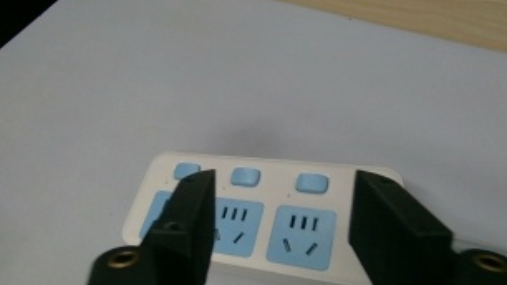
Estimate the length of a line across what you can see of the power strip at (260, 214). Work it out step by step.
Real span ≈ 6.7 cm
Edges: (251, 267), (271, 159)
Apparent span = √((271 − 251)² + (267 − 159)²) = 110 px
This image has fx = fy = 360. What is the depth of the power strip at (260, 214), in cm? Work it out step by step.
Distance = focal length × real span / apparent span = 360 × 6.7 / 110 = 21.9 cm
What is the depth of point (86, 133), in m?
0.34
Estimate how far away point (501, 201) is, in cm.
20.5
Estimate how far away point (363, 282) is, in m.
0.18
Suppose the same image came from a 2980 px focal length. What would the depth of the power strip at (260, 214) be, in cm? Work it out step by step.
Distance = focal length × real span / apparent span = 2980 × 6.7 / 110 = 181.5 cm
